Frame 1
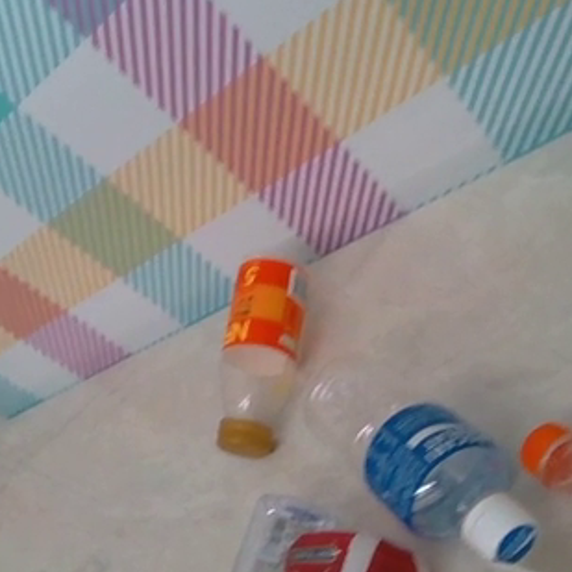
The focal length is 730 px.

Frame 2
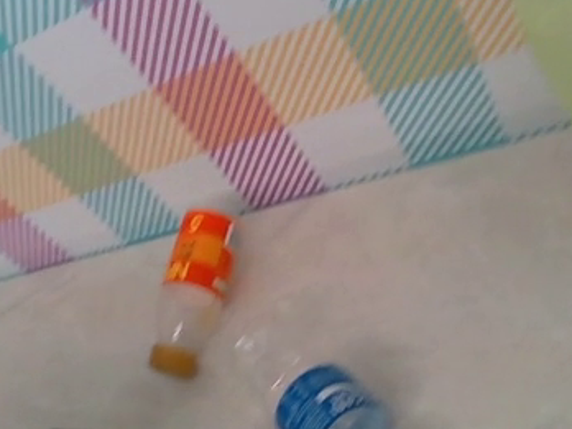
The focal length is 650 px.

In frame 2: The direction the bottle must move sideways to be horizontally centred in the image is right.
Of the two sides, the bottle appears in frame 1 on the right.
